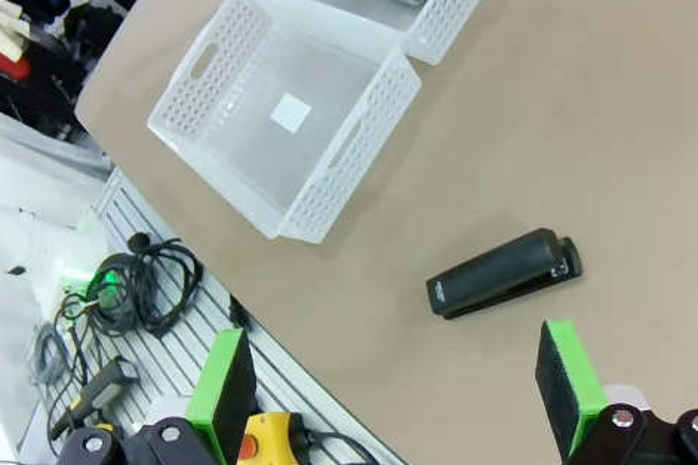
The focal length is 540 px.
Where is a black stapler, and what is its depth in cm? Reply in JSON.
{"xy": [506, 271], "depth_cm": 38.1}
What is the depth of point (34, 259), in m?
0.785
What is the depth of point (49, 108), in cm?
223.9
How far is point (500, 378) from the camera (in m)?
0.404
